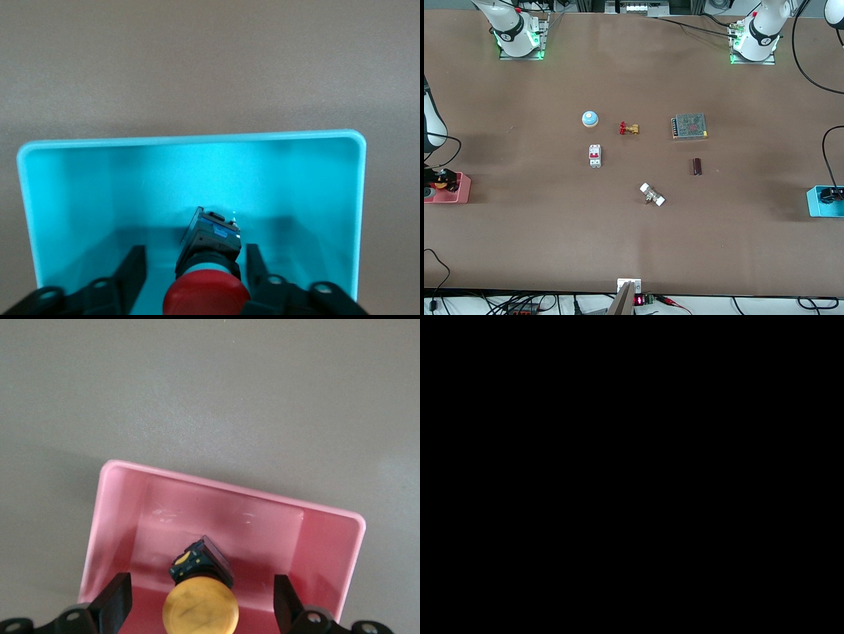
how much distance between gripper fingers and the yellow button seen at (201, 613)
around 1.2 in
